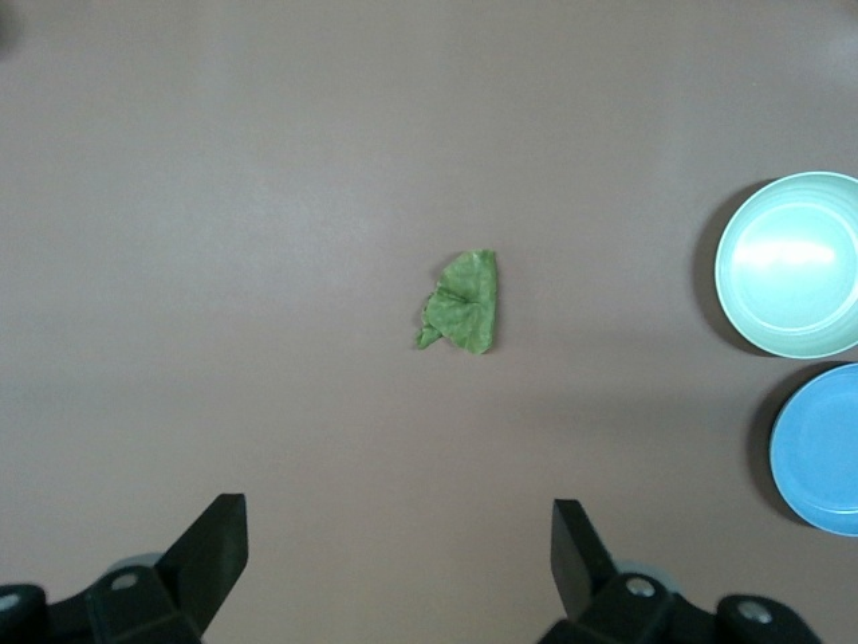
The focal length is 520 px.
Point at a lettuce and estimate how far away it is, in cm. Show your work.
Location: (461, 305)
Opposite edges: (454, 346), (463, 252)
Size in the image = √((463 - 454)² + (346 - 252)²) = 94 px
Physical size ≈ 10.4 cm
Distance = focal length · physical size / size in the image = 520 · 10.4 / 94 = 57.5 cm
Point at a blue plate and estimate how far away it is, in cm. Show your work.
Location: (818, 450)
Opposite edges: (813, 379), (813, 525)
Size in the image = 525 - 379 = 146 px
Physical size ≈ 16.6 cm
Distance = focal length · physical size / size in the image = 520 · 16.6 / 146 = 59.1 cm
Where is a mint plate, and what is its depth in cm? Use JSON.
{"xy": [790, 264], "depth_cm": 56.6}
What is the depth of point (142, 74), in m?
0.588
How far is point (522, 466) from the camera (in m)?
0.608
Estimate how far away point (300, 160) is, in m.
0.588
